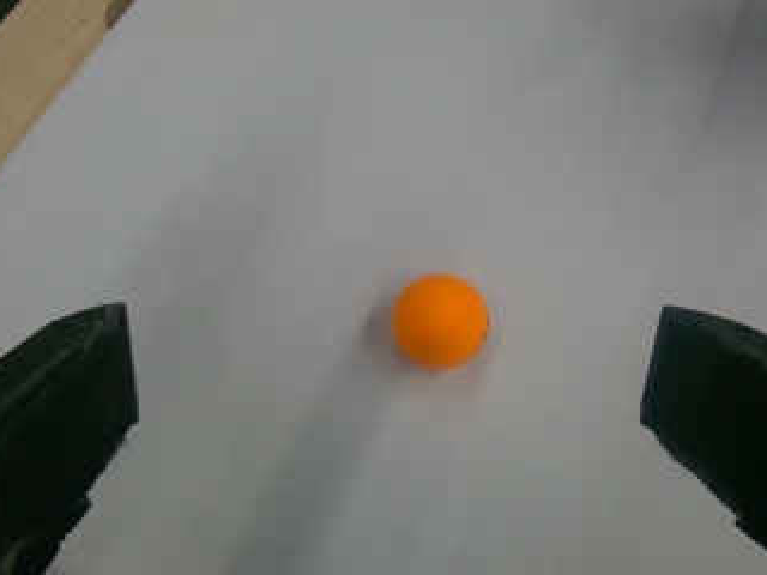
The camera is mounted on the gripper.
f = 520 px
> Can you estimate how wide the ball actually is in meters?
The physical width of the ball comes out to 0.039 meters.
